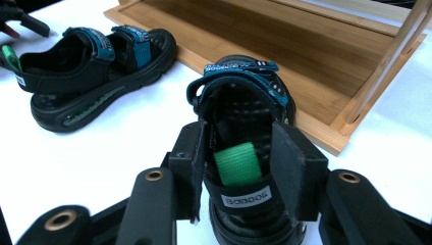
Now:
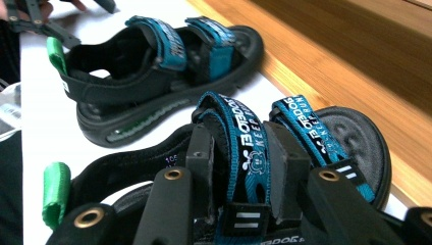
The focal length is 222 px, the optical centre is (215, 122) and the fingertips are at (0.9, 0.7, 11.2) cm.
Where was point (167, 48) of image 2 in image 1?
[98, 44]
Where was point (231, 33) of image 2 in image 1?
[147, 32]
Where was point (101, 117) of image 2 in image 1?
[54, 107]
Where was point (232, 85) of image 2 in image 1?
[156, 70]
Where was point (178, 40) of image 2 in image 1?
[106, 39]
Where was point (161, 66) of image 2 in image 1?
[96, 58]
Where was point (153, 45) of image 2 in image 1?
[87, 44]
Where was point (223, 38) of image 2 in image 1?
[140, 35]
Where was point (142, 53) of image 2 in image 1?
[80, 52]
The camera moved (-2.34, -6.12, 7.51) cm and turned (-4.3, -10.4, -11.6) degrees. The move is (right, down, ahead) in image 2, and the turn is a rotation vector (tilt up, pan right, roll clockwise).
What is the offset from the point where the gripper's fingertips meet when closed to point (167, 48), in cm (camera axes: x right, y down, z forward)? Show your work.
Same point in image 1: (98, 44)
Lens distortion: small
Corrected for the turn = (98, 44) rotated by (4.3, 10.4, 11.6) degrees = (161, 13)
Parallax in y = 13 - 48 = -35 px
Pixels from centre = 13 - 122 = -109 px
Depth = (focal length * move down - pixels from centre * move ahead) / parallax = (222 * (-6.12) - (-109) * 7.51) / (-35) = (-1358.64 - (-818.59)) / (-35) = -540.05 / (-35) = 15.4 cm
Right of the camera = (x - centre x) * depth / focal length = (167 - 215) * 15.4 / 222 = -3.3 cm
Down from the camera = (y - centre y) * depth / focal length = (48 - 122) * 15.4 / 222 = -5.1 cm
Offset = (right, down, depth) - fingertips = (-3.3, -5.1, 15.4) - (0.9, 0.7, 11.2) = (-4.2, -5.8, 4.2) cm
Would the fingertips close on that exact spot? no
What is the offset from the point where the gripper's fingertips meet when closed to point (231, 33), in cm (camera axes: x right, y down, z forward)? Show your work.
Same point in image 1: (147, 32)
Lens distortion: small
Corrected for the turn = (147, 32) rotated by (4.3, 10.4, 11.6) degrees = (208, 7)
Parallax in y = 7 - 33 = -26 px
Pixels from centre = 7 - 122 = -115 px
Depth = (focal length * move down - pixels from centre * move ahead) / parallax = (222 * (-6.12) - (-115) * 7.51) / (-26) = (-1358.64 - (-863.65)) / (-26) = -494.99 / (-26) = 19.0 cm
Right of the camera = (x - centre x) * depth / focal length = (231 - 215) * 19.0 / 222 = 1.4 cm
Down from the camera = (y - centre y) * depth / focal length = (33 - 122) * 19.0 / 222 = -7.6 cm
Offset = (right, down, depth) - fingertips = (1.4, -7.6, 19.0) - (0.9, 0.7, 11.2) = (0.5, -8.3, 7.8) cm
Would the fingertips close on that exact spot? no
